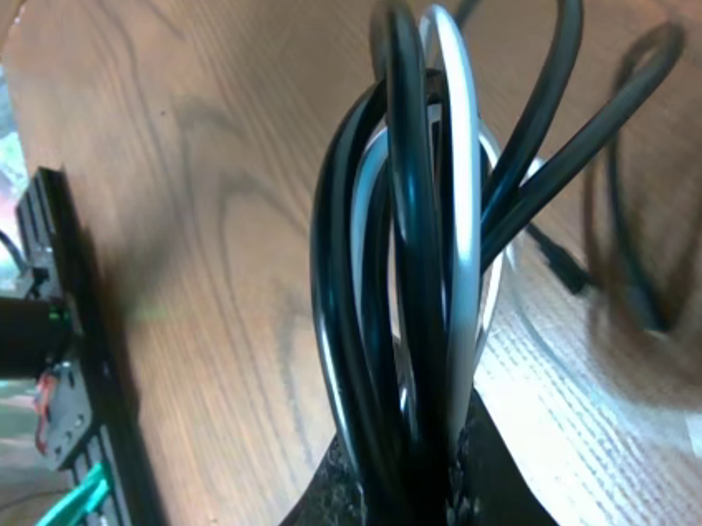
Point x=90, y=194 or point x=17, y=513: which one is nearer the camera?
Point x=90, y=194
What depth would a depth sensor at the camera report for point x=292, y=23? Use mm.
359 millimeters
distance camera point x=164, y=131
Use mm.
448 millimeters
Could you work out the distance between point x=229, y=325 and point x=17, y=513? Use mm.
1622 millimeters
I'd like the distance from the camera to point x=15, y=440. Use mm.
1390 millimeters
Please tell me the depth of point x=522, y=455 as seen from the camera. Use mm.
210 millimeters
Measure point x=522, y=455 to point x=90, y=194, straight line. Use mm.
460 millimeters
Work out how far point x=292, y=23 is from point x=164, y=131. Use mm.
151 millimeters
